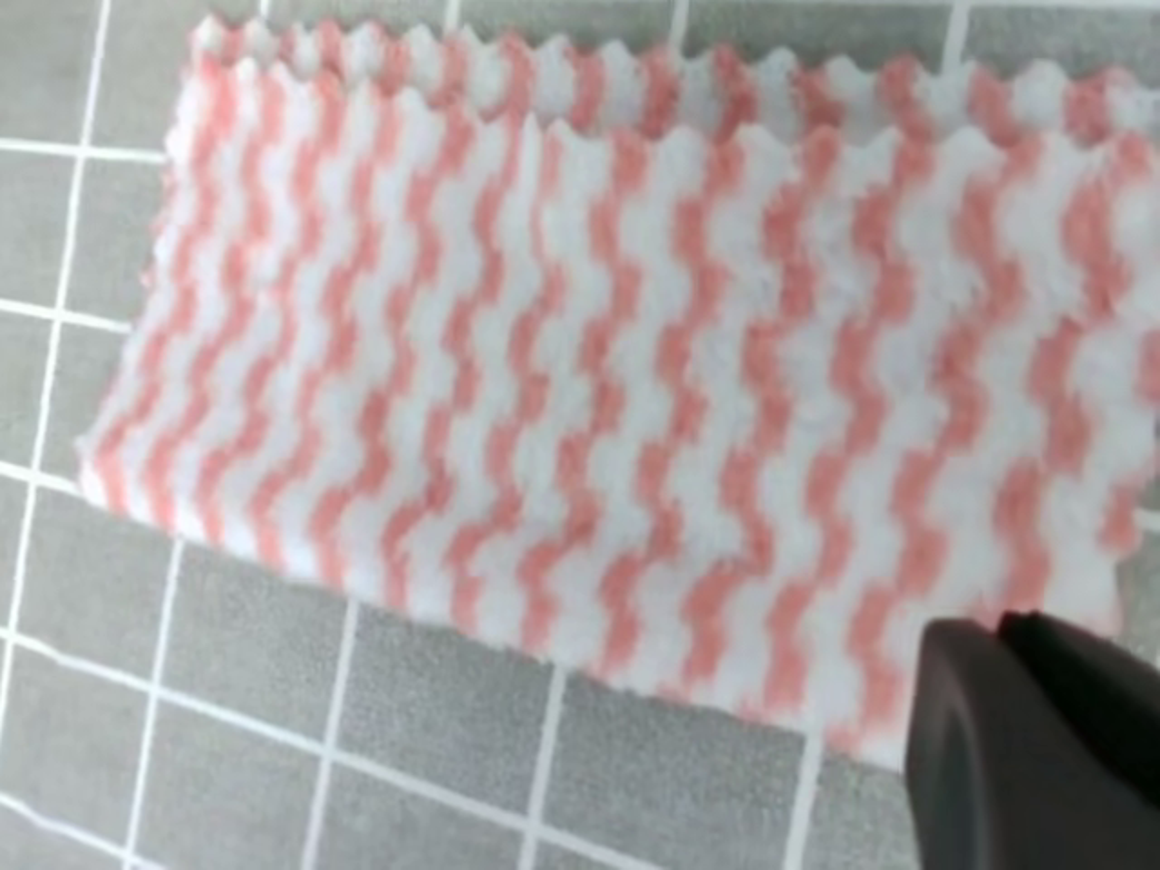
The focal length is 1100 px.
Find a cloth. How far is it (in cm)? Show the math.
Pixel: (678, 412)
Edges: (589, 673), (655, 128)
Size in pixels = √((655 − 589)² + (673 − 128)²) = 549 px
Physical size ≈ 10.1 cm
Depth = focal length × physical size / size in pixels = 1100 × 10.1 / 549 = 20.2 cm
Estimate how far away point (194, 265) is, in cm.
25.0
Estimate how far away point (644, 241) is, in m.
0.205
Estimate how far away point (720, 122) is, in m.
0.201
